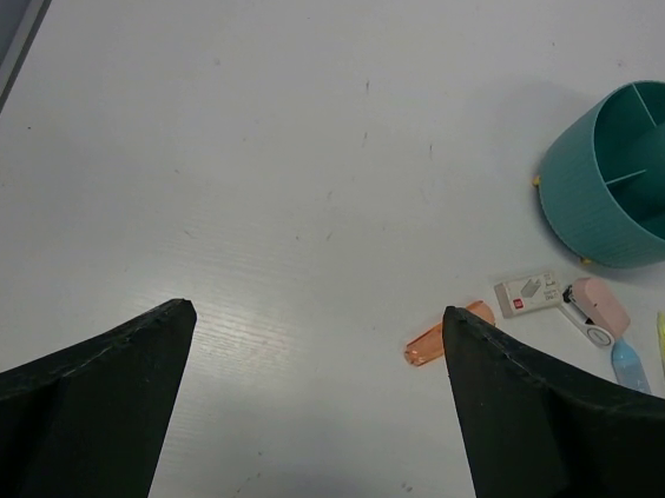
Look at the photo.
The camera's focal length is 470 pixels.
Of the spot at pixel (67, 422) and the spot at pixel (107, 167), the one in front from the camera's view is the spot at pixel (67, 422).
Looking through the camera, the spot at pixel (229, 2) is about 0.45 m away.
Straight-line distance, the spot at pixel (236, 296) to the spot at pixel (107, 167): 0.15 m.
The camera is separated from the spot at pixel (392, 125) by 0.44 m.
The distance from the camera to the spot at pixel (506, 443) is 0.09 m.
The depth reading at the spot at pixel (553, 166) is 0.41 m.
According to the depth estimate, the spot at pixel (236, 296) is 0.37 m from the camera.
